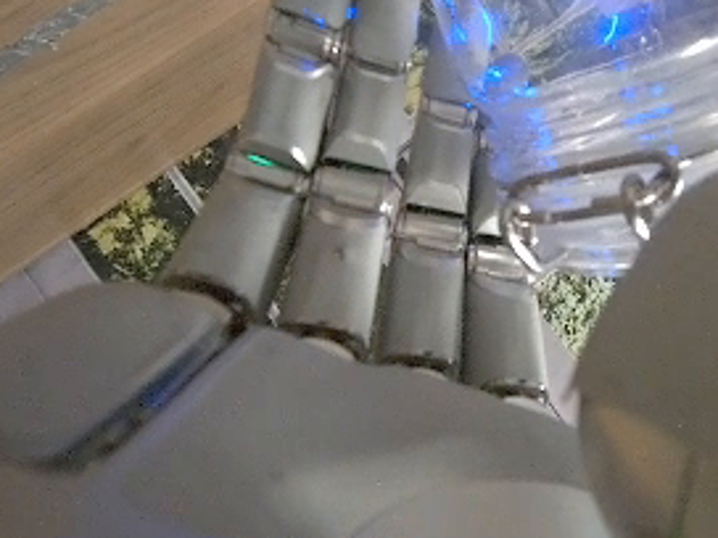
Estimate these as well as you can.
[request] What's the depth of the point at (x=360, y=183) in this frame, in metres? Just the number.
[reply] 0.115
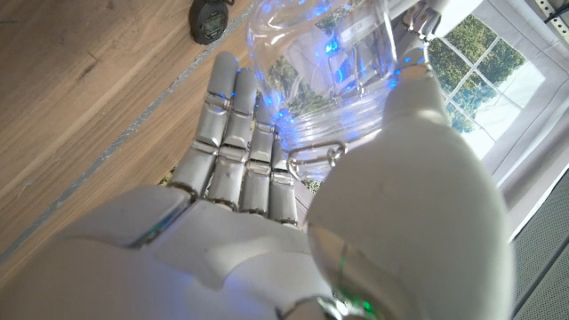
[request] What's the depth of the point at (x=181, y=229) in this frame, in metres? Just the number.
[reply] 0.062
